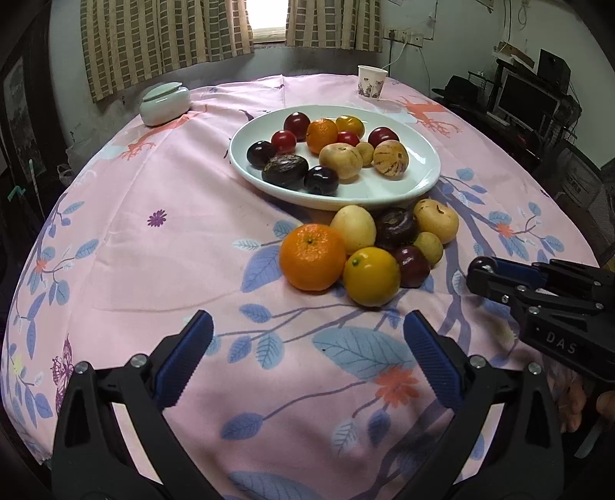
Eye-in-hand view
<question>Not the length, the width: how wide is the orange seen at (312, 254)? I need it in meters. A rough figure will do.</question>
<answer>0.04 m or so.</answer>
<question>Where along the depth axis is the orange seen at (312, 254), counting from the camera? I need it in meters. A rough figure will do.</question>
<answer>It's about 0.15 m away.</answer>
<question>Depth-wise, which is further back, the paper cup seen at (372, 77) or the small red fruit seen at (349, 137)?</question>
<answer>The paper cup is more distant.</answer>
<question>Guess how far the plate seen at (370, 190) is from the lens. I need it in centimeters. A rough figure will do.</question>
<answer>24 cm from the camera.</answer>
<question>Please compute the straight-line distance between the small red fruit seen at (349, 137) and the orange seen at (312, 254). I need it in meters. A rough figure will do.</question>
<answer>Just about 0.19 m.</answer>
